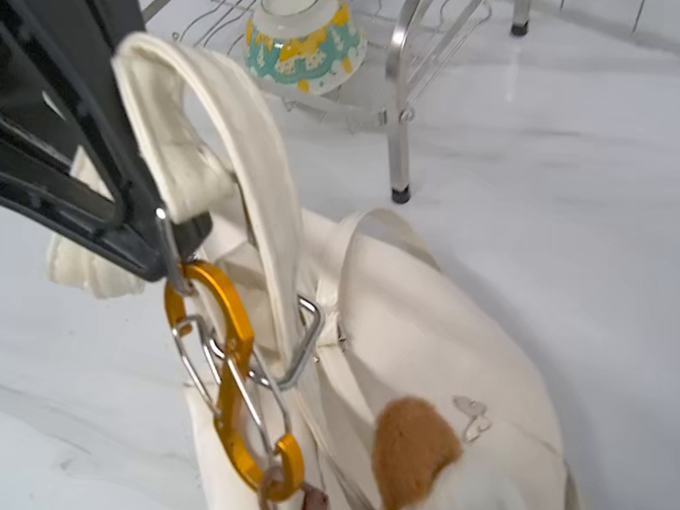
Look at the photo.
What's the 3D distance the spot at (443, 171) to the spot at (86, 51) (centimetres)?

42.9 cm

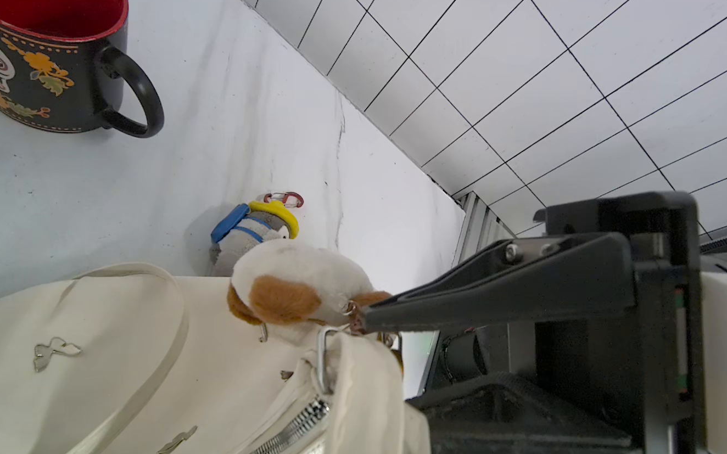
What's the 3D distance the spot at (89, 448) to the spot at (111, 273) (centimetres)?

12.4 cm

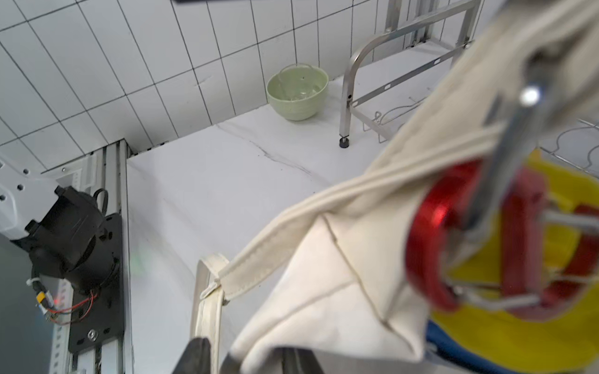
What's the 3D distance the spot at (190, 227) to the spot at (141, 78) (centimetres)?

30.4 cm

